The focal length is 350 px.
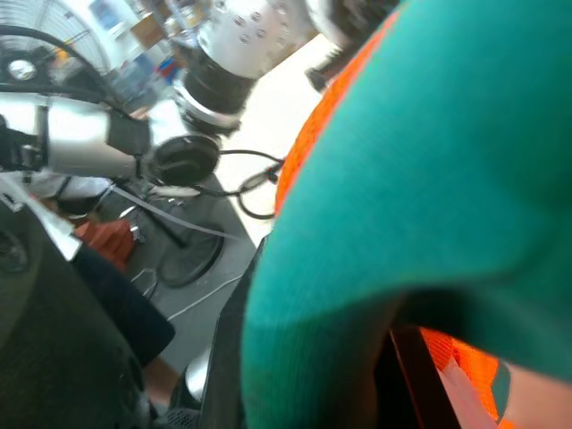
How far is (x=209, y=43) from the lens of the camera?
25.8cm

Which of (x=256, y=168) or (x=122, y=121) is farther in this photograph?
(x=256, y=168)

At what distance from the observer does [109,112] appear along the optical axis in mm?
312

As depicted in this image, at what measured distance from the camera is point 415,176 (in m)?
0.053

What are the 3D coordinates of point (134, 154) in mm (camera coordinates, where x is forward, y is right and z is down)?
(319, -133, -55)

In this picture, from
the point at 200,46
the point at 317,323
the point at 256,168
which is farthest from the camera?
the point at 256,168

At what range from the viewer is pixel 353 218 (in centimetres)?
5.3

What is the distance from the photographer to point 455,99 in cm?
5.1

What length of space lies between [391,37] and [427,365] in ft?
0.187

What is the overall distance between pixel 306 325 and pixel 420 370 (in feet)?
0.089

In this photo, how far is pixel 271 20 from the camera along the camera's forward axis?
0.240m

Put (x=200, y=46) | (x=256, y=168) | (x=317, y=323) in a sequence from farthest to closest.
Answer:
(x=256, y=168) → (x=200, y=46) → (x=317, y=323)

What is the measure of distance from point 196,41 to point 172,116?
71 millimetres

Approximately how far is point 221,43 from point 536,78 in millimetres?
244

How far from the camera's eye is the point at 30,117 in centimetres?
28.4

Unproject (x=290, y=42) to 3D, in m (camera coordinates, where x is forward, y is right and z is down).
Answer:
(0.251, 0.007, -0.123)

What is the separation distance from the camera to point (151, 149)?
317 millimetres

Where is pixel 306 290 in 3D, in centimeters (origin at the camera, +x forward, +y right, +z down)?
(5.0, 0.3, 1.1)

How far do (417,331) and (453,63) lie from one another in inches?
1.87

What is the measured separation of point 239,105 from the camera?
303mm

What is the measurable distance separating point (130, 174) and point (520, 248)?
333 mm

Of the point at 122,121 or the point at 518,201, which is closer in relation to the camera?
the point at 518,201
